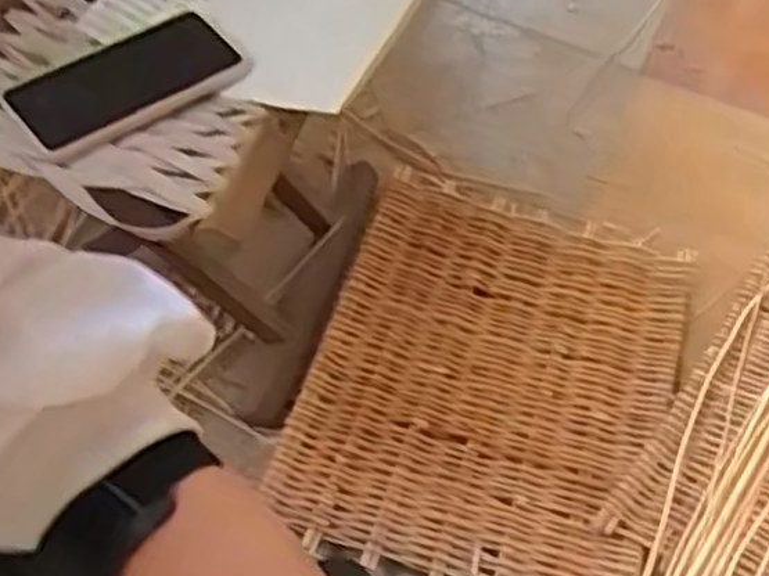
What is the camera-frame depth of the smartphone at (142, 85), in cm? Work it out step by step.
Edge pixels: (25, 129), (228, 41)
Actual span across the view ≈ 16.0 cm
Span in the image = sqrt((228 - 25)^2 + (129 - 41)^2) = 221 px
Focal length ≈ 920 px
Depth = focal length * actual span / span in the image = 920 * 16.0 / 221 = 66.6 cm
